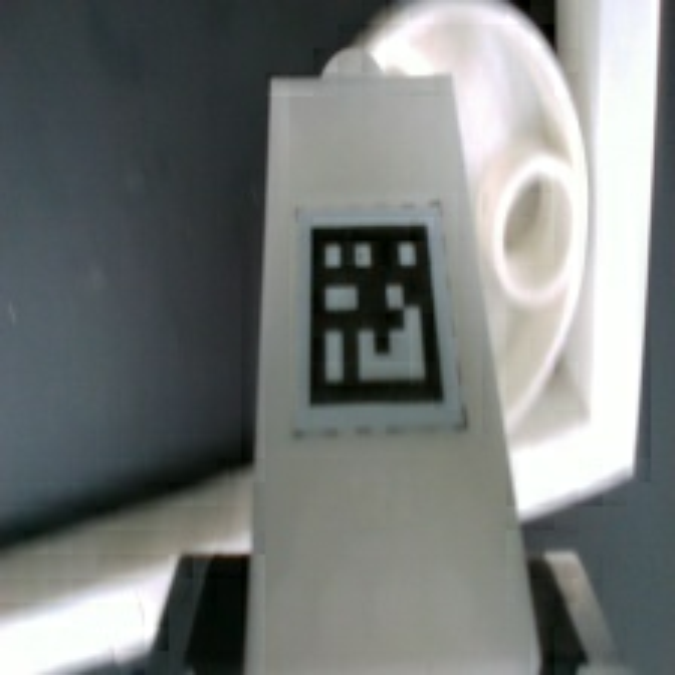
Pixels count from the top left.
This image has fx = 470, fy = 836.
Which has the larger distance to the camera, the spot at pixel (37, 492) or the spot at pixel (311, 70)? the spot at pixel (37, 492)
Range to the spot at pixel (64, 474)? 21.3 centimetres
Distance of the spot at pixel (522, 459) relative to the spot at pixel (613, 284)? 5.1 centimetres
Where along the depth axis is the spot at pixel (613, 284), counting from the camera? 18.1 centimetres
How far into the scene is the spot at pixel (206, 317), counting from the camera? 20.2 centimetres
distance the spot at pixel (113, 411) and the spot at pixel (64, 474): 2.9 centimetres
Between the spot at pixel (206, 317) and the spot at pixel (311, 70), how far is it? 7.3 centimetres
